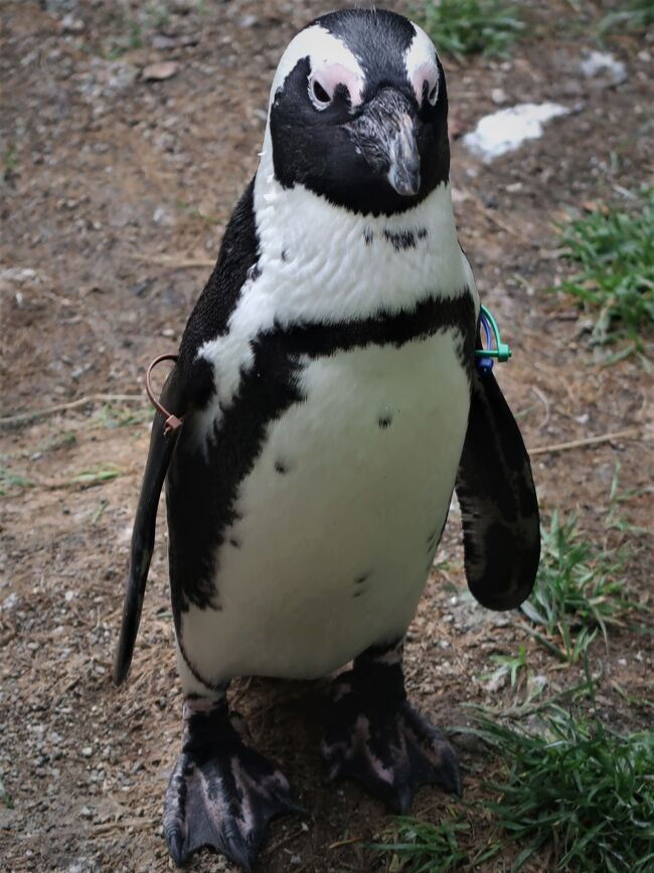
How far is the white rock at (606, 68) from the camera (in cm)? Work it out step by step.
Opposite edges: (581, 62), (626, 73)
Actual span ~ 17.1 cm
Span in pixels = sqrt((626 - 581)**2 + (73 - 62)**2) = 46 px
Focal length ~ 1190 px
Depth = focal length * actual span / span in pixels = 1190 * 17.1 / 46 = 442.4 cm
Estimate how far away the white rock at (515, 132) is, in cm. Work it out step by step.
Opposite edges: (468, 150), (564, 106)
Actual span ~ 36.6 cm
Span in pixels = sqrt((564 - 468)**2 + (150 - 106)**2) = 106 px
Depth = focal length * actual span / span in pixels = 1190 * 36.6 / 106 = 410.9 cm
